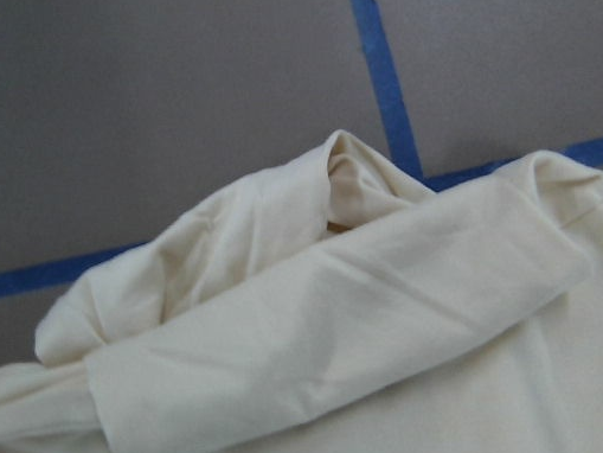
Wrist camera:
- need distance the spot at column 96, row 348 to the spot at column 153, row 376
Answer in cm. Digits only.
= 2.5
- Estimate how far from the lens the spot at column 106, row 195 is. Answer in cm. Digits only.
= 21.4
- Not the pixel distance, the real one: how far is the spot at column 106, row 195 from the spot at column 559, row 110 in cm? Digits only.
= 17.5
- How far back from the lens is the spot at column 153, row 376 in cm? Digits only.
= 17.9
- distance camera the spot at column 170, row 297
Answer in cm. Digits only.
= 19.7
